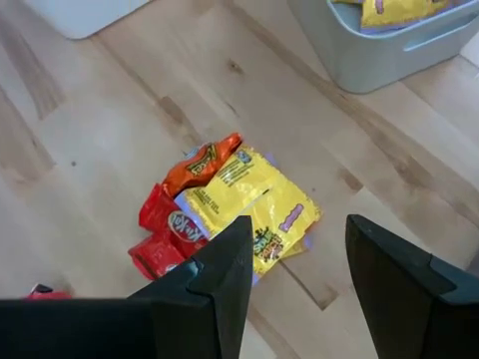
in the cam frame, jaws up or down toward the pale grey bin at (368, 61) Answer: up
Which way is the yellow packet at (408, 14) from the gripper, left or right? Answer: right
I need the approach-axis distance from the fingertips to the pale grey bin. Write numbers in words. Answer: fourteen centimetres
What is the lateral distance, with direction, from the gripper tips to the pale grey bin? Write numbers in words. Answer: five centimetres right
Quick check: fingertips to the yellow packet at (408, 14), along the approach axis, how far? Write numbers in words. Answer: twenty-one centimetres
